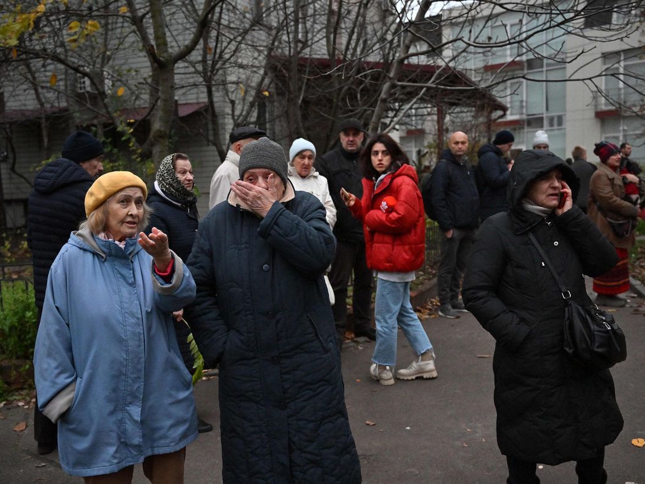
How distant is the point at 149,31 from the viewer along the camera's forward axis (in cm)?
1648

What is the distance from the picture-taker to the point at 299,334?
299 centimetres

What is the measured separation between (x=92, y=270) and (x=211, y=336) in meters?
0.62

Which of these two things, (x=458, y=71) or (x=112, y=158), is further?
(x=112, y=158)

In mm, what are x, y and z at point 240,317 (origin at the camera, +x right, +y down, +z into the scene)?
(-378, 346, 3011)

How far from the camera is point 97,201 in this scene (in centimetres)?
309

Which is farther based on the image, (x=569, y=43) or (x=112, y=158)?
(x=569, y=43)

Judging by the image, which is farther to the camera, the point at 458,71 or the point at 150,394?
the point at 458,71

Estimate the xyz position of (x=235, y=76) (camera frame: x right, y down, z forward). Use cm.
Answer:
(-206, -392, 1554)

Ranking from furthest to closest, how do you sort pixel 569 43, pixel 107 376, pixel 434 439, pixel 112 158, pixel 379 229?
pixel 569 43 → pixel 112 158 → pixel 379 229 → pixel 434 439 → pixel 107 376

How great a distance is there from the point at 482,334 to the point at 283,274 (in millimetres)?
5071

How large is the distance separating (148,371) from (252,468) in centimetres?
66

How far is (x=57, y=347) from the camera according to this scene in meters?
2.91

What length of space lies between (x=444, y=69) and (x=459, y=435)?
6.83m

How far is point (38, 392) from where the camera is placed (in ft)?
9.53

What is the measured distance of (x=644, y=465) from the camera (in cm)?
418

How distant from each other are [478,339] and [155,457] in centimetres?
495

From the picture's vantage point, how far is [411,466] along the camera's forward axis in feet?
14.3

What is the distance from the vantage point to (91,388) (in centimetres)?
293

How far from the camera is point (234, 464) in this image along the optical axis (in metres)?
3.01

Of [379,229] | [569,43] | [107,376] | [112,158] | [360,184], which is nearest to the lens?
[107,376]

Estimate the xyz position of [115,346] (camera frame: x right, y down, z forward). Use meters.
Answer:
(-0.94, 0.47, 2.97)

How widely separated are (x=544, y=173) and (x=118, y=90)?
330 inches
